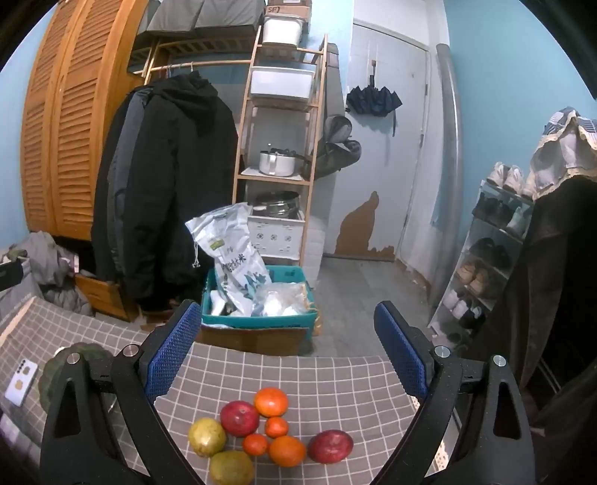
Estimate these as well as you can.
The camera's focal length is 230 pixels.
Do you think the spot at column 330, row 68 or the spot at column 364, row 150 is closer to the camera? The spot at column 330, row 68
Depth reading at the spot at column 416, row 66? Approximately 49.6 in
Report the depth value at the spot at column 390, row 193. Approximately 66.8 in
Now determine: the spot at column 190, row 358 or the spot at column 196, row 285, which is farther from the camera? The spot at column 196, row 285
